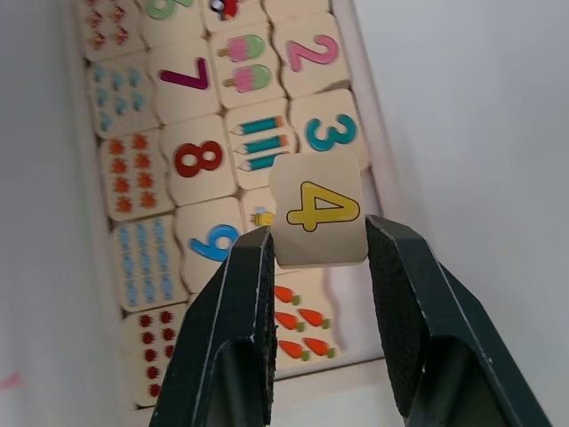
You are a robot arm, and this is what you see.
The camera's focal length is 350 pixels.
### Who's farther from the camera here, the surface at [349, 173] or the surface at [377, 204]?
the surface at [377, 204]

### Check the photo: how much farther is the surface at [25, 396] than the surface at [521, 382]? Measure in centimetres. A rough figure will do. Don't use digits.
nine centimetres

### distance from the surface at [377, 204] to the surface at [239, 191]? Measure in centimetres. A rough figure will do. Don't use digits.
six centimetres

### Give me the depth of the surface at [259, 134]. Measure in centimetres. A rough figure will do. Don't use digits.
fourteen centimetres

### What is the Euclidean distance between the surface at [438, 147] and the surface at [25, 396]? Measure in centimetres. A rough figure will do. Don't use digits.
twenty-one centimetres

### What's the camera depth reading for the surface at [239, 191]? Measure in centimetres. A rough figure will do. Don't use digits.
fourteen centimetres

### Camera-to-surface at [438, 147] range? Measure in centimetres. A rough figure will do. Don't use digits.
fourteen centimetres

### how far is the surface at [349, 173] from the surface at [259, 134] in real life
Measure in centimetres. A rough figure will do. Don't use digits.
six centimetres

